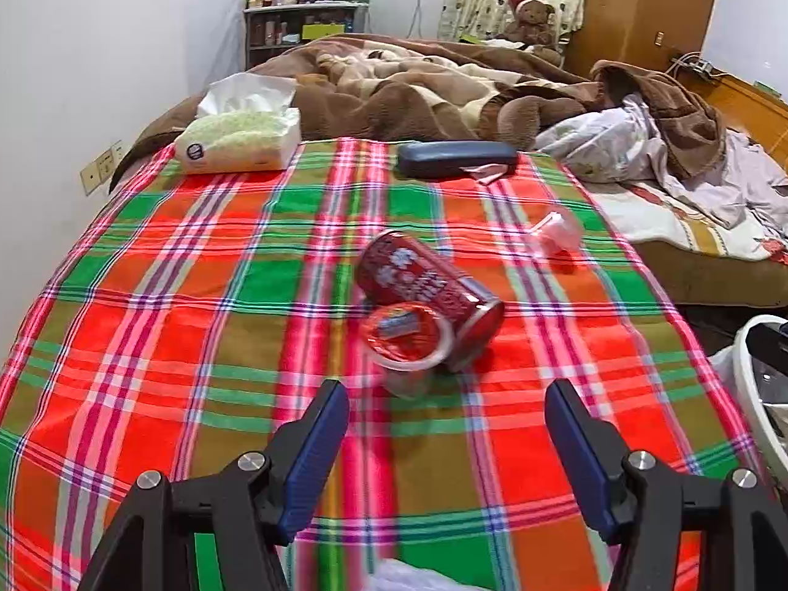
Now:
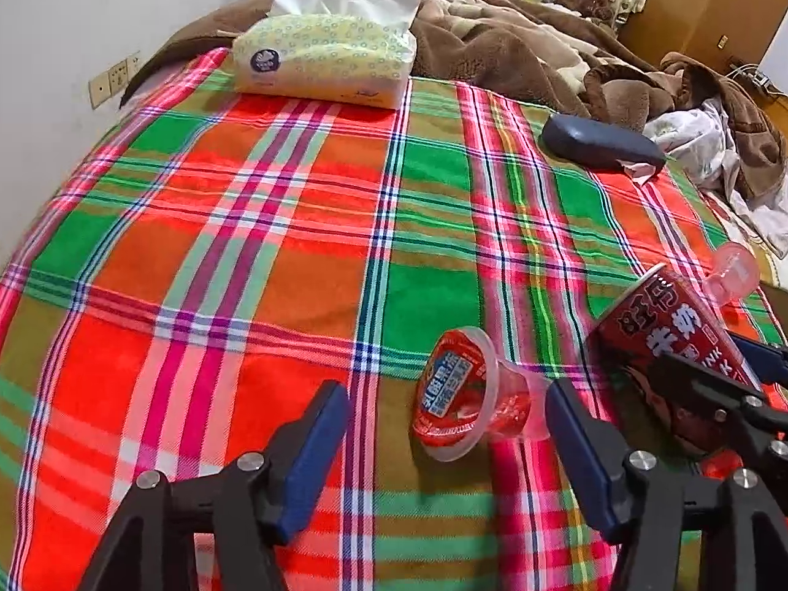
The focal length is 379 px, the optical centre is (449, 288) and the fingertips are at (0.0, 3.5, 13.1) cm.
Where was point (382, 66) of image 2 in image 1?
[266, 142]
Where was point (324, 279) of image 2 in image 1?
[214, 272]
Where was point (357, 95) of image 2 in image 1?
[256, 165]
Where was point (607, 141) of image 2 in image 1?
[453, 155]
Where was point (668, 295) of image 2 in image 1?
[387, 245]
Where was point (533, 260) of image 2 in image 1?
[347, 248]
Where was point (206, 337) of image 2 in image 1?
[153, 305]
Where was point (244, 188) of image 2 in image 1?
[181, 233]
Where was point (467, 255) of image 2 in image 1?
[299, 251]
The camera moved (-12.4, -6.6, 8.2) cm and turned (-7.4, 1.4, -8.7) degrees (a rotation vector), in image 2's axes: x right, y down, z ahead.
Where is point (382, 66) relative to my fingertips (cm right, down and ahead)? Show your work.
In image 1: (266, 142)
Lens distortion: too large to triangulate
Estimated depth ≈ 23.4 cm
Right of the camera ≈ -4.8 cm
Down from the camera ≈ -15.9 cm
Offset = (right, down, depth) - fingertips = (-4.8, -15.9, 23.4) - (0.0, 3.5, 13.1) = (-4.8, -19.4, 10.3) cm
Between the fingers? no
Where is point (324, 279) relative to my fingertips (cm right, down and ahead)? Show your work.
In image 1: (214, 272)
Lens distortion: too large to triangulate
Estimated depth ≈ 15.4 cm
Right of the camera ≈ -5.3 cm
Down from the camera ≈ -0.4 cm
Offset = (right, down, depth) - fingertips = (-5.3, -0.4, 15.4) - (0.0, 3.5, 13.1) = (-5.3, -3.9, 2.3) cm
Between the fingers? no
